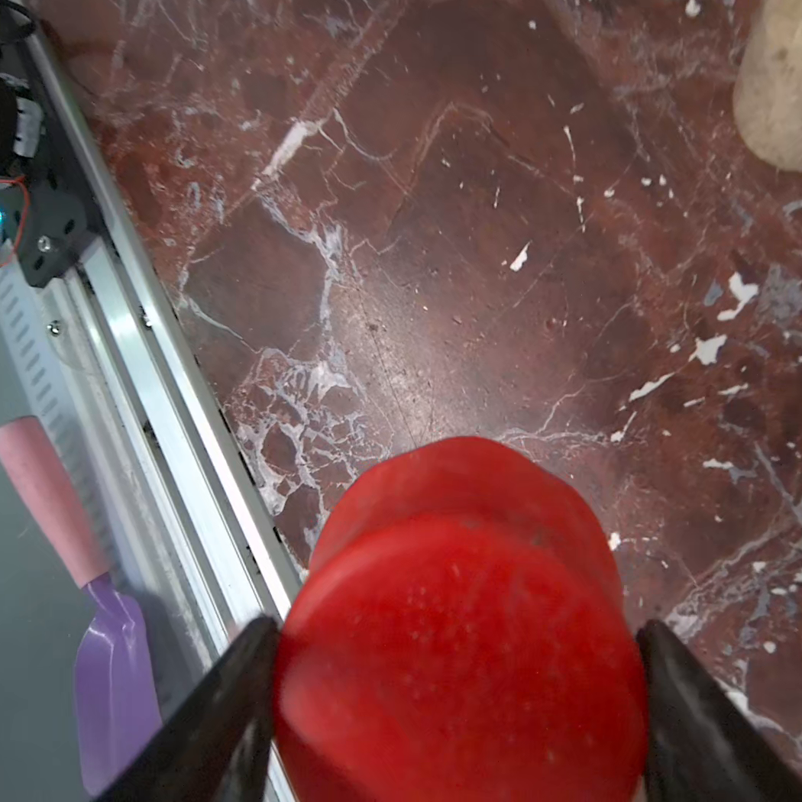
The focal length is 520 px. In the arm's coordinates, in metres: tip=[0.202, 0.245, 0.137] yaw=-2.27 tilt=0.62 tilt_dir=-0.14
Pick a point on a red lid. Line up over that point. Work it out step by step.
Red lid: pixel (462, 646)
Where the gripper would land: (566, 491)
Gap right in the image ~ 0.009 m (measured parallel to the ground, though from here the point appears left of the landing spot)
Gap up in the image ~ 0.010 m (measured parallel to the ground, though from here the point appears below the landing spot)
Image right, in the arm's axes = (cos(yaw), sin(yaw)) = (cos(-2.27), sin(-2.27)) = (-0.644, -0.765)
Image up, in the arm's axes = (-sin(yaw), cos(yaw)) = (0.765, -0.644)
Move = gap right * image right + gap up * image up = 0.009 * (-0.644, -0.765) + 0.010 * (0.765, -0.644) = (0.002, -0.013) m
New position = tip + move = (0.202, 0.245) + (0.002, -0.013) = (0.204, 0.232) m
Length of the move = sqrt(0.002**2 + (-0.013)**2) = 0.013 m
Lined up already (within 0.02 m)? 0.013 < 0.02, so yes
